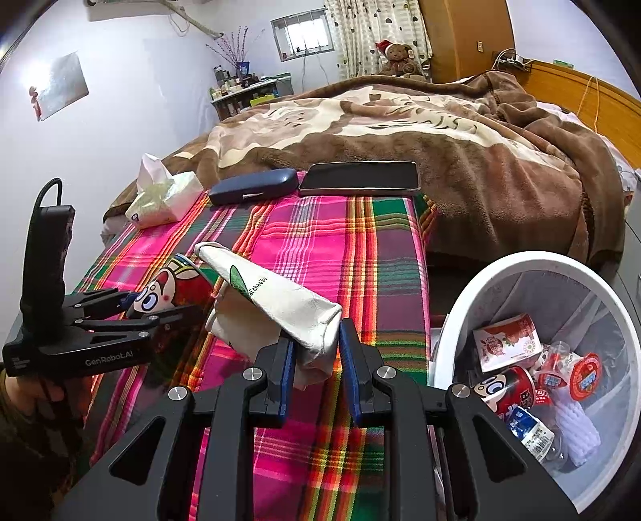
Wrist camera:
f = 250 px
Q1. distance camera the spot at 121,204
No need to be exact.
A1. 23 in

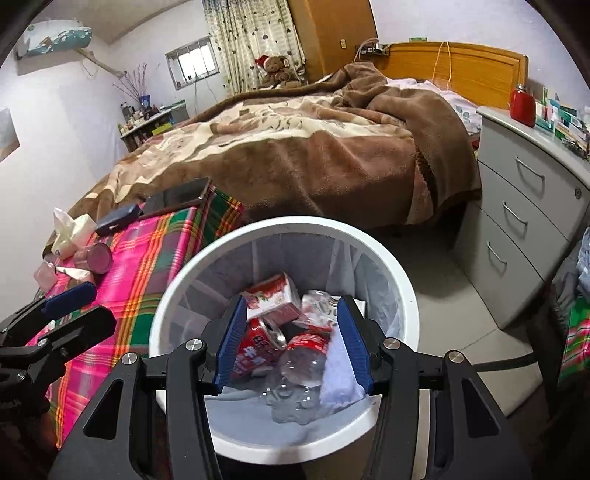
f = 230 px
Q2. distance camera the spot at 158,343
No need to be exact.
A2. 7 in

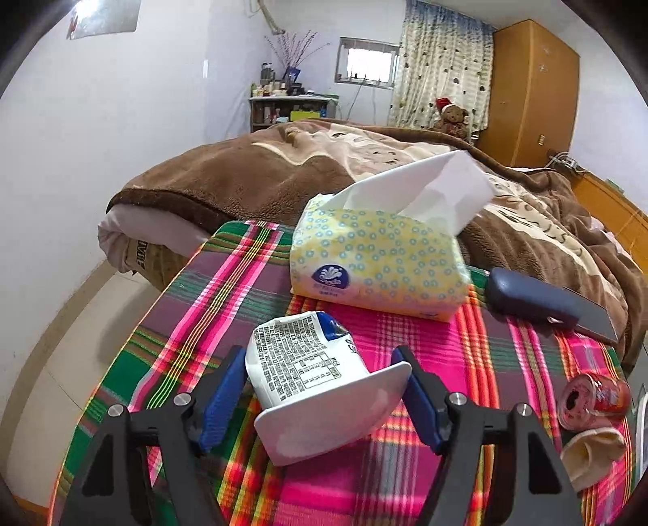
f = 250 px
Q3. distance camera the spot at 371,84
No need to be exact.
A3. 70 in

